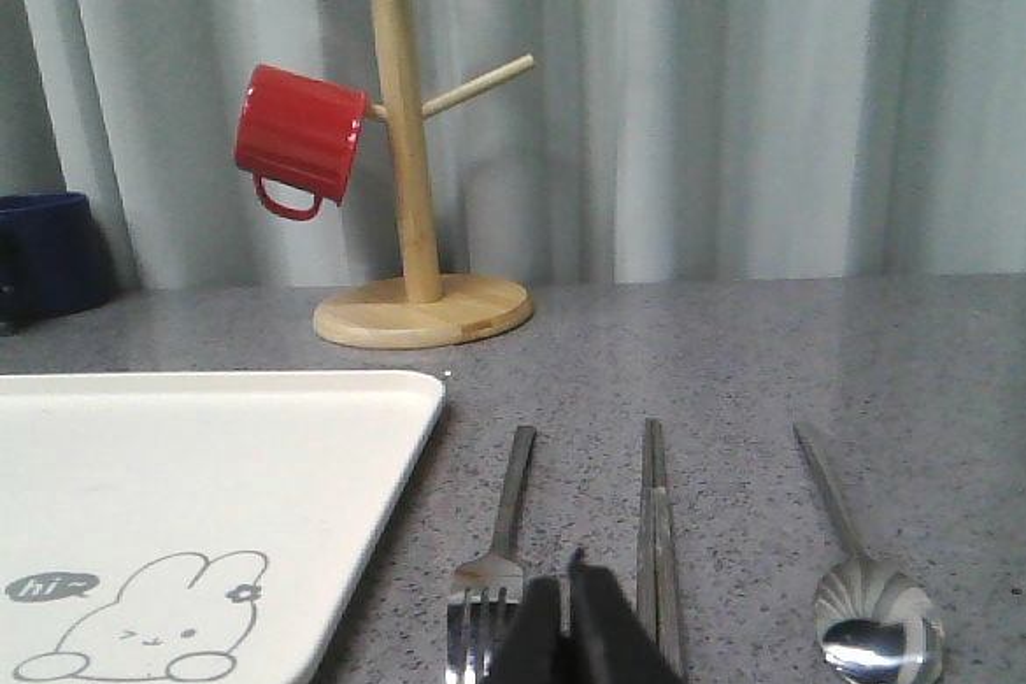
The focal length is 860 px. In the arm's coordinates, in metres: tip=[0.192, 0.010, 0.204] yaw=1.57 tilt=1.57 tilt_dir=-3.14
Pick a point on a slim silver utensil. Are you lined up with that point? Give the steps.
Slim silver utensil: pixel (879, 627)
Going straight down, the gripper lands: below the picture
Error right in the picture ≈ 0.085 m
Error up in the picture ≈ 0.120 m
Picture right, in the arm's axes = (cos(yaw), sin(yaw)) = (cos(1.57), sin(1.57)) = (0.001, 1.000)
Picture up, in the arm's axes = (-sin(yaw), cos(yaw)) = (-1.000, 0.001)
Move = error right × picture right + error up × picture up = 0.085 × (0.001, 1.000) + 0.120 × (-1.000, 0.001) = (-0.120, 0.085) m
Goal = tip + move = (0.192, 0.010) + (-0.120, 0.085) = (0.072, 0.095) m
Distance to move = √((-0.120)² + 0.085²) = 0.147 m
Lined up (within 0.02 m)? 0.147 ≥ 0.02, so no
